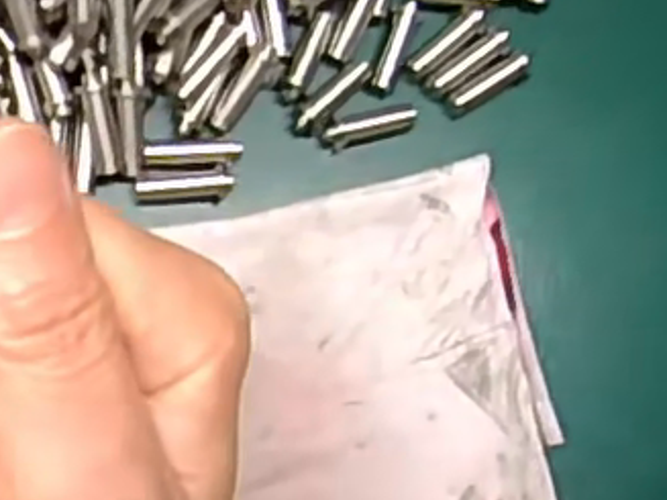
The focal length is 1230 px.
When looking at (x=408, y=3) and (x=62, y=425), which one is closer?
(x=62, y=425)

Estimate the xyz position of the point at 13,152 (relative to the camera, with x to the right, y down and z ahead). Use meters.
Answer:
(-0.039, -0.012, 0.149)

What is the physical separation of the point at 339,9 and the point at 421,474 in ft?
0.339

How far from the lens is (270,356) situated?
0.871 ft

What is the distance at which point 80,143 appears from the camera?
0.848 ft

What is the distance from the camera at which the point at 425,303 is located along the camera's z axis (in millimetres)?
273

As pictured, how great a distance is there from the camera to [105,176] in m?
0.259

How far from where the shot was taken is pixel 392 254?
274 millimetres

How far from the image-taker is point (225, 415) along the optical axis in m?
0.173

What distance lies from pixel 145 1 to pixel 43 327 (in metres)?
0.124

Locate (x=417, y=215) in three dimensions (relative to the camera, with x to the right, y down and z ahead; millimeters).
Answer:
(18, -7, 274)

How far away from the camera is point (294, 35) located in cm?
27.7

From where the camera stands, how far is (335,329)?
0.879 feet

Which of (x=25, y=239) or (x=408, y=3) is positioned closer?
(x=25, y=239)

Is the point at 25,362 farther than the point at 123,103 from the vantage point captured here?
No

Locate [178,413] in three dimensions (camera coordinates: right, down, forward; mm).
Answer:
(-21, 22, 167)

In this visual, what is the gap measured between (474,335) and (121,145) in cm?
8.7

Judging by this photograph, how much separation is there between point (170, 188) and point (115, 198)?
1.3 centimetres

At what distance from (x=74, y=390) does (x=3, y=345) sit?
0.034 ft

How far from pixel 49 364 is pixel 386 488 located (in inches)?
5.15

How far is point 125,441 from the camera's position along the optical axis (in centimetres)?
15.4
